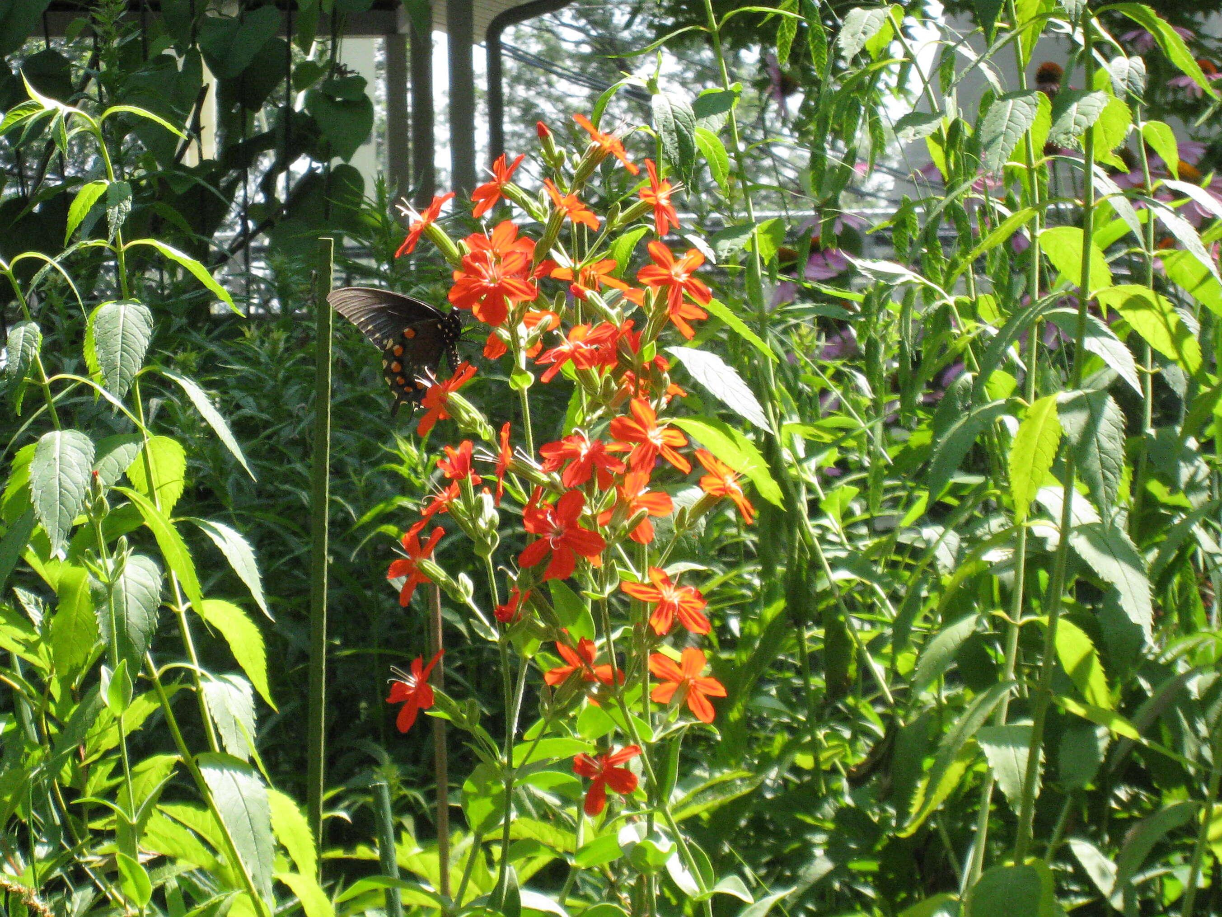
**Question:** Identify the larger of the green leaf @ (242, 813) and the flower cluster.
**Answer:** the flower cluster

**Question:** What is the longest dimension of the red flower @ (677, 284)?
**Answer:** 5.2 centimetres

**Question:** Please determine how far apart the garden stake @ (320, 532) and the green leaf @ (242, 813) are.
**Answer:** 15.6 centimetres

